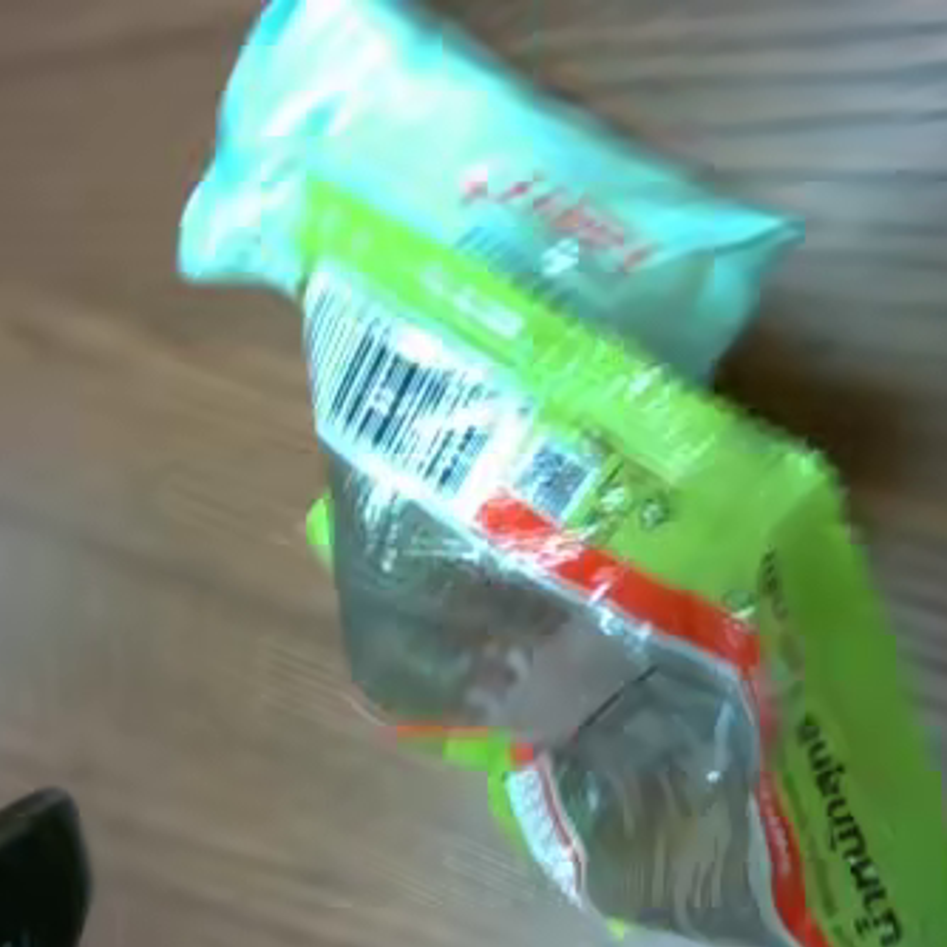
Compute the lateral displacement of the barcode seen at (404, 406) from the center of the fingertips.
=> left: 2.1 centimeters
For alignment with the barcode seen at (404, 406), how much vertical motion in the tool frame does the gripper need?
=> up: 2.1 centimeters
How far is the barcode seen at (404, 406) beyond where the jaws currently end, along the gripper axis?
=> 7.8 centimeters
